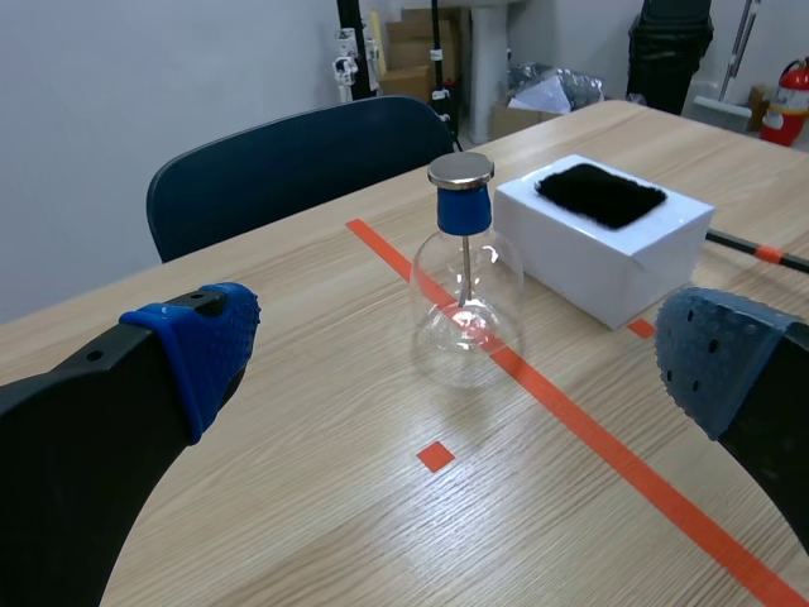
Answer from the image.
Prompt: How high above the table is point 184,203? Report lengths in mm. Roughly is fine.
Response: 35

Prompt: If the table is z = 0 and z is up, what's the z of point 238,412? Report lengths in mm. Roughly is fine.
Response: 0

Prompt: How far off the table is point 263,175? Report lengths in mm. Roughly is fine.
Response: 32

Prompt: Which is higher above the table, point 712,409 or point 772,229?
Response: point 712,409

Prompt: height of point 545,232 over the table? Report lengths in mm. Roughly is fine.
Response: 59

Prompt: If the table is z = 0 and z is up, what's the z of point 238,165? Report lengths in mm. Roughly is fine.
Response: 50

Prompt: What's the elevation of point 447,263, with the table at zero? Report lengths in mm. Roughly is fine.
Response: 86

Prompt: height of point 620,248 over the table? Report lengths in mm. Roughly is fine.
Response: 79

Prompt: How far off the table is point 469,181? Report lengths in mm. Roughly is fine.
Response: 153

